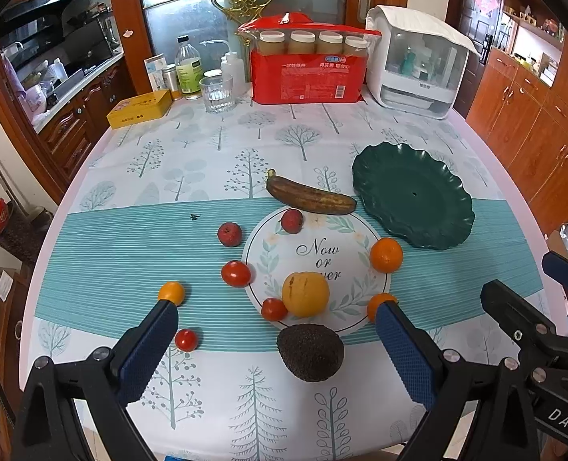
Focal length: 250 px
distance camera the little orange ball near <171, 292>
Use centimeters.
26.7 cm
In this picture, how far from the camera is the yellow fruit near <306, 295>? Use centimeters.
24.8 cm
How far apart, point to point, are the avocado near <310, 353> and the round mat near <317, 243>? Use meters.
0.165 m
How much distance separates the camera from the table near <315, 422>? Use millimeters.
209 mm
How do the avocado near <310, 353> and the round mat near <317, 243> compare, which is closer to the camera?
The avocado
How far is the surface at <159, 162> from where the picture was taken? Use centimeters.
44.1 cm
